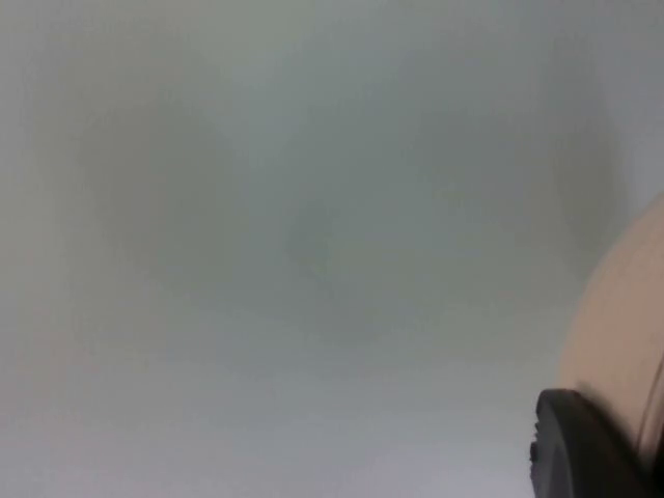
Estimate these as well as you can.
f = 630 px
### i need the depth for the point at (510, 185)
Roughly 27.4 cm.

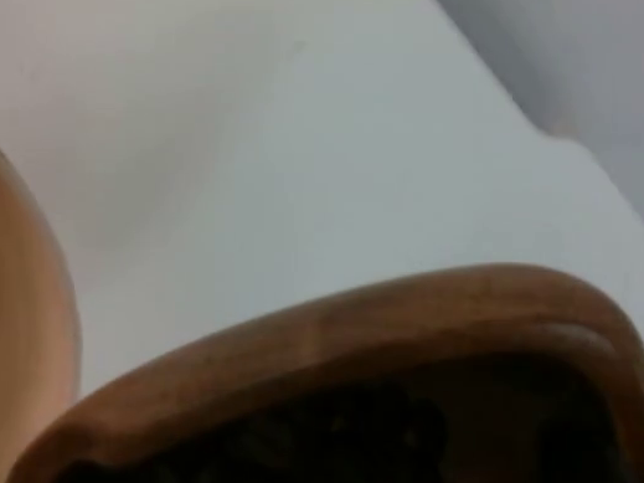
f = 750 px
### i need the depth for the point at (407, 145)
Roughly 48.0 cm.

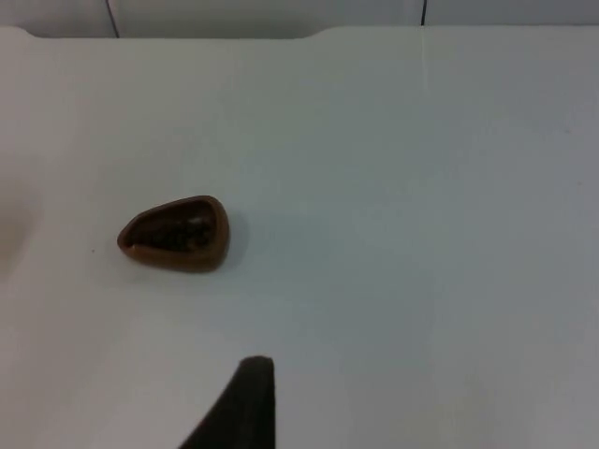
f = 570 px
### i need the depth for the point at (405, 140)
Roughly 58.3 cm.

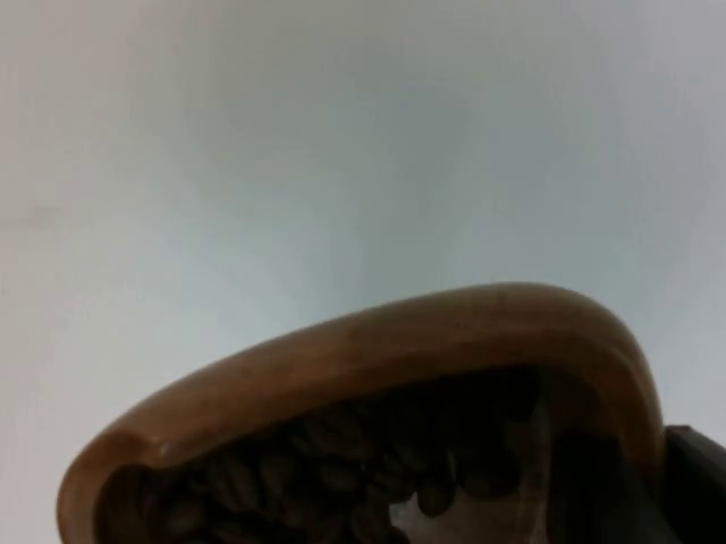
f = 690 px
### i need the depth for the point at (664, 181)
Roughly 29.0 cm.

